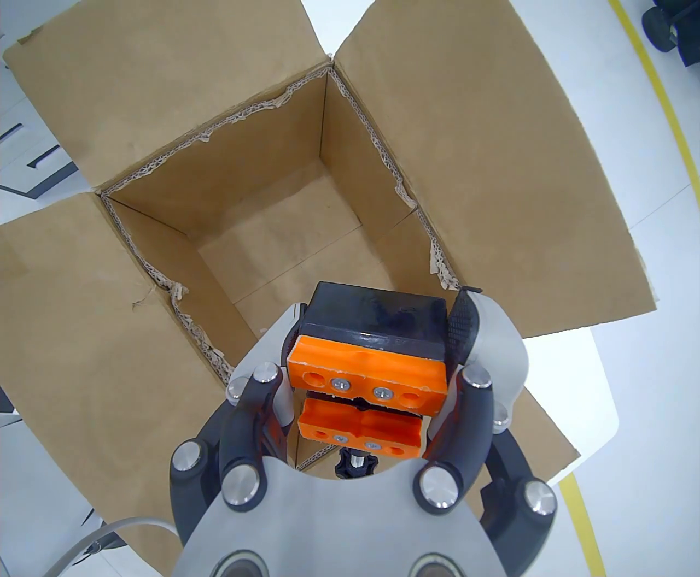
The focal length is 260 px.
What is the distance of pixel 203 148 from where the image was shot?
0.24 metres

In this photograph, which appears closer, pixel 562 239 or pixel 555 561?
pixel 562 239

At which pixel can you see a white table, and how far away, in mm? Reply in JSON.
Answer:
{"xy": [577, 372], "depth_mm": 460}

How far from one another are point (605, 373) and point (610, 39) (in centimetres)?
89.9

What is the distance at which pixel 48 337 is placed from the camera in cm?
18.3

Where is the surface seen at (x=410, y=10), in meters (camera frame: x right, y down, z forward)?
(0.048, -0.209, 0.176)

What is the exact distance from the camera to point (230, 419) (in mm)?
76

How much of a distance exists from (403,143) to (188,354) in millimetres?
255

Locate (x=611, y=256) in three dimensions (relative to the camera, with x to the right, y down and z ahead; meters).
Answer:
(0.185, -0.027, 0.176)

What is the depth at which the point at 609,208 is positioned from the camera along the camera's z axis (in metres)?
0.17

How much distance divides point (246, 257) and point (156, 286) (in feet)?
0.53

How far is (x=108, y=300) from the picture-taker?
20.3 cm

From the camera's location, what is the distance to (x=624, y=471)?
595 mm

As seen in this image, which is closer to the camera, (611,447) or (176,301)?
(176,301)

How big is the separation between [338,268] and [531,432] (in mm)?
291

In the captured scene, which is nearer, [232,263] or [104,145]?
[104,145]

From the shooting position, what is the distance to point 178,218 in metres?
0.31

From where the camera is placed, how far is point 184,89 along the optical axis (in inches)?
8.06
